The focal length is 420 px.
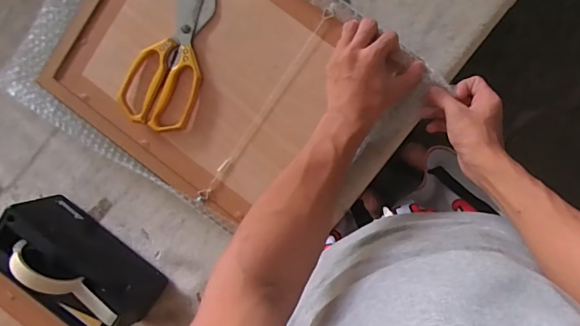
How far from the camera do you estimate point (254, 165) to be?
552 millimetres

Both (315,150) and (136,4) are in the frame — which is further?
(136,4)

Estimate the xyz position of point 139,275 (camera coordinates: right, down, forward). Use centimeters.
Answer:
(-21.4, 16.1, 62.3)

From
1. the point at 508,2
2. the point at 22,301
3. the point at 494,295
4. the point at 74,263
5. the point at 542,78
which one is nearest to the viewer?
the point at 494,295

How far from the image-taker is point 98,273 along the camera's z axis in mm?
575

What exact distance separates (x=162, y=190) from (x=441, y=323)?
1.451 ft

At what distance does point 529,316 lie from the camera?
26.7cm

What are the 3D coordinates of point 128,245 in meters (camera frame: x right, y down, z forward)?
(-0.228, 0.117, 0.621)

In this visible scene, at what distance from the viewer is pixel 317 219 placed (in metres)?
0.36

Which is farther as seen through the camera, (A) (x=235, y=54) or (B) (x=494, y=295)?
(A) (x=235, y=54)

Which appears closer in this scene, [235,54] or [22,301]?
[235,54]

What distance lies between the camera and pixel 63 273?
0.54 metres

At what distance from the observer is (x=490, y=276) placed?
30.4 centimetres

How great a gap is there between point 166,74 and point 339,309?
0.38 m

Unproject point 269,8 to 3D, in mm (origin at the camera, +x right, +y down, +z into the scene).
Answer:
(-26, -195, 533)

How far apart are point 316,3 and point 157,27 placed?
0.21 metres

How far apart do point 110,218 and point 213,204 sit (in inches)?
6.68

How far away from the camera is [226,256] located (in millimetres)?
310

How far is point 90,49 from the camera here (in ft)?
1.92

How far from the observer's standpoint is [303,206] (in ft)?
1.16

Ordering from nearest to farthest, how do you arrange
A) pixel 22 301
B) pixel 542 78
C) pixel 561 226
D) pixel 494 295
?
pixel 494 295 → pixel 561 226 → pixel 22 301 → pixel 542 78

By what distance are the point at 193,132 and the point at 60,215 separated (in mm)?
216

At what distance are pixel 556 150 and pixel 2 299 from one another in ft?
4.57
